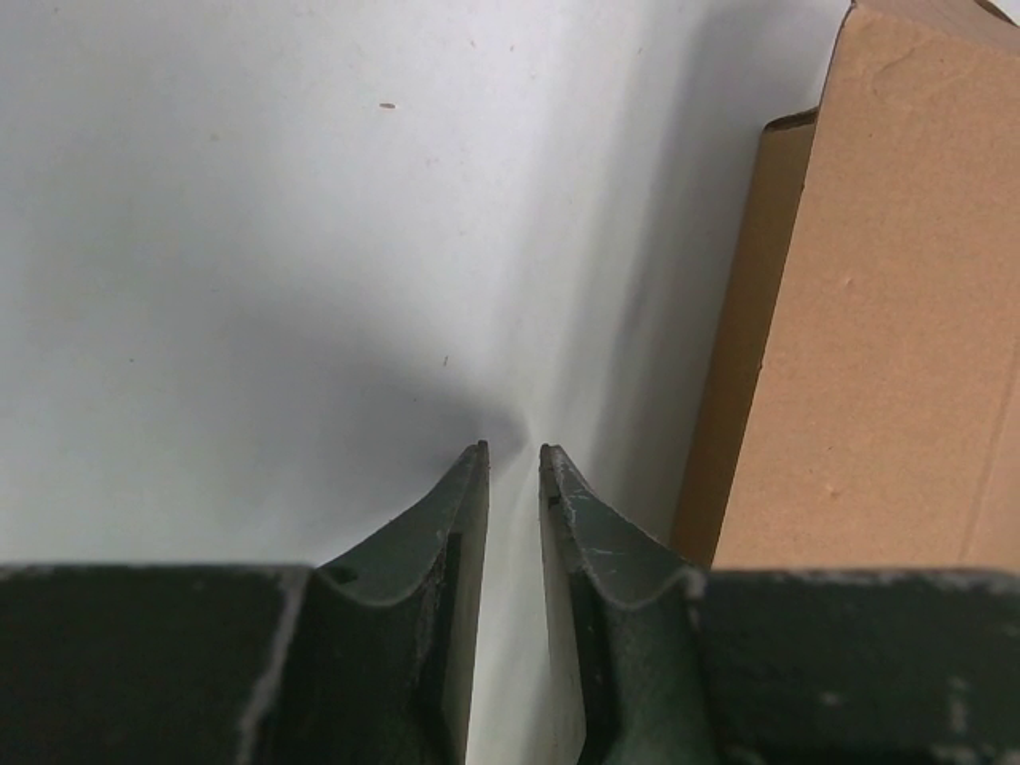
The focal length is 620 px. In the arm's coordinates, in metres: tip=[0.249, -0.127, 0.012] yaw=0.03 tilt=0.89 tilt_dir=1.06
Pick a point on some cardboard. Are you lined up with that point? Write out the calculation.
Cardboard: pixel (858, 431)
Where the gripper would land if lowered vertically: (495, 449)
Gap right in the picture: about 0.060 m
Gap up in the picture: about 0.008 m
Picture right, in the arm's axes = (cos(yaw), sin(yaw)) = (cos(0.03), sin(0.03)) = (1.000, 0.030)
Picture up, in the arm's axes = (-sin(yaw), cos(yaw)) = (-0.030, 1.000)
Move = gap right * picture right + gap up * picture up = 0.060 * (1.000, 0.030) + 0.008 * (-0.030, 1.000) = (0.060, 0.010) m
New position = tip + move = (0.249, -0.127) + (0.060, 0.010) = (0.309, -0.117) m
Length of the move = sqrt(0.060^2 + 0.010^2) = 0.061 m
Lined up (within 0.02 m)? 0.061 >= 0.02, so no
